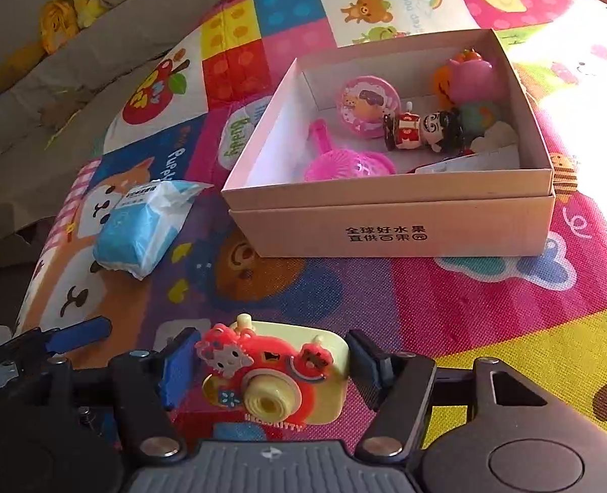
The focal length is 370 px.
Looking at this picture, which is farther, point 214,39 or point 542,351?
point 214,39

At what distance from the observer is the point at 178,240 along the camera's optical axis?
13.17 inches

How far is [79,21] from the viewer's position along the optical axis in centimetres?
117.9

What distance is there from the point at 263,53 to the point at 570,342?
0.501m

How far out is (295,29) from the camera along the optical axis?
1.563ft

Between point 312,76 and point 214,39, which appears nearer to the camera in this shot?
point 312,76

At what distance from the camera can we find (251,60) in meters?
0.490

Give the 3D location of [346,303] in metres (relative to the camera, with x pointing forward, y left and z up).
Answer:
(0.235, -0.027, -0.036)

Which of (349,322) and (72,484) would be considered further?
(349,322)

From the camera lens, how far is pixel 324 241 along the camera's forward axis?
245 mm

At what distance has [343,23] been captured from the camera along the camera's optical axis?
0.460 metres

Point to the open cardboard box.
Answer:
[393,228]

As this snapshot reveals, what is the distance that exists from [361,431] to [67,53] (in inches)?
68.16

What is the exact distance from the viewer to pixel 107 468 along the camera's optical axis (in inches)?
1.81

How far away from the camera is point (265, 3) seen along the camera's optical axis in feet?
1.614

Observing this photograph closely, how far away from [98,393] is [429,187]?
6.80 inches

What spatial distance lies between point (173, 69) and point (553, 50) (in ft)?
1.800

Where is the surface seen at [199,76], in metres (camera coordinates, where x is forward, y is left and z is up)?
(0.509, 0.151, 0.256)
